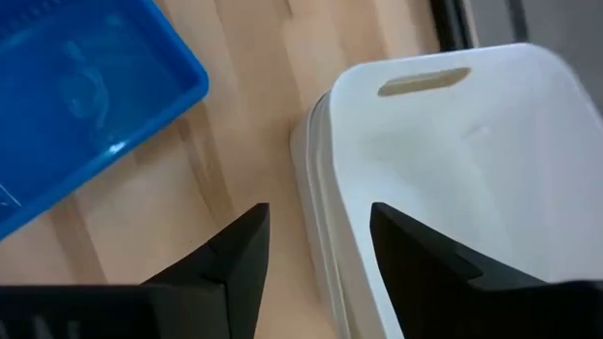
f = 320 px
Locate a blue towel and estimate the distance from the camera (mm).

No blue towel visible

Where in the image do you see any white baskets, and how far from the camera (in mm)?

[456, 178], 278 mm

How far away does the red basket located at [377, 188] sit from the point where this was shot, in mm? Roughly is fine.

Not in view

